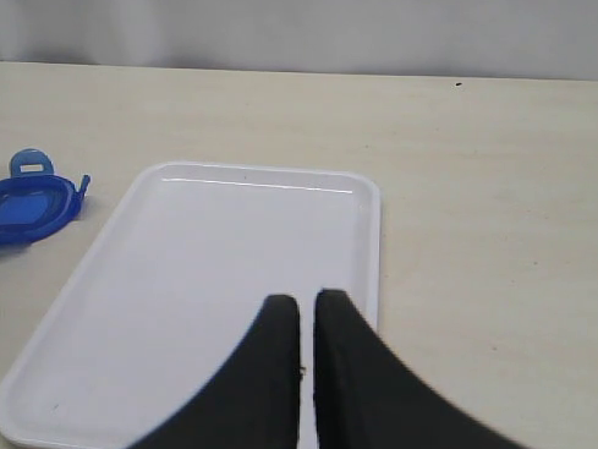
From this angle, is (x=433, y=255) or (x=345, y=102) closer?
(x=433, y=255)

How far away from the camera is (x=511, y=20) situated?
644 millimetres

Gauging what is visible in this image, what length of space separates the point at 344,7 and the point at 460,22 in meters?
0.127

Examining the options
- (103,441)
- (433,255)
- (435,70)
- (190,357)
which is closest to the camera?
(103,441)

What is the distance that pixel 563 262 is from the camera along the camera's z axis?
1.424 feet

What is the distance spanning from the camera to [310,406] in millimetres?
344

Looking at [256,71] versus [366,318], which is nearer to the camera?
[366,318]

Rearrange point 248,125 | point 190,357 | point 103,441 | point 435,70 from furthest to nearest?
point 435,70, point 248,125, point 190,357, point 103,441

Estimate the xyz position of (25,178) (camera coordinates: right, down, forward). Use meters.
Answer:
(-0.230, -0.039, 0.502)

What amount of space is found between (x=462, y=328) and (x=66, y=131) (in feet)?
1.385

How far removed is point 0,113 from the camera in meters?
0.625

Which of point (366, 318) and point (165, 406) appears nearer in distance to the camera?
point (165, 406)

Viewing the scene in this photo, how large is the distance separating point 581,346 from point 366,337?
32.5cm

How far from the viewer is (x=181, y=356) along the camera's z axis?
367 mm

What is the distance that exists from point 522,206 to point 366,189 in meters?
0.124

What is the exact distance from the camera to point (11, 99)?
0.651 meters

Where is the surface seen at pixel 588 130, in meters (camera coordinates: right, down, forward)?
(0.277, -0.091, 0.586)

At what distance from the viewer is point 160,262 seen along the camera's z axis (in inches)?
17.06

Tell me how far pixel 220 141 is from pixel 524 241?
11.22 inches

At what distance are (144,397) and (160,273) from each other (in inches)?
4.02

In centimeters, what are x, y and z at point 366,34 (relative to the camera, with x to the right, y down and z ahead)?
(7.6, -21.4, 67.4)

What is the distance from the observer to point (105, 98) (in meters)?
0.652

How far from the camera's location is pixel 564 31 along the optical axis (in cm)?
64.4
